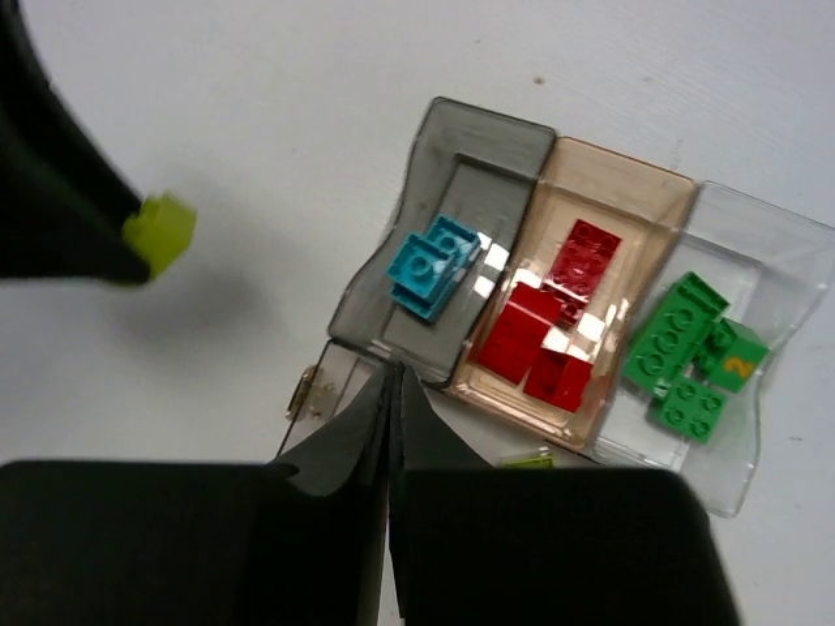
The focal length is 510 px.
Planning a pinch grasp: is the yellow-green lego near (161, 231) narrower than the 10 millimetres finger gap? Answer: no
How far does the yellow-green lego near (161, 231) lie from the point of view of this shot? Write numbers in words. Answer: two hundred forty-five millimetres
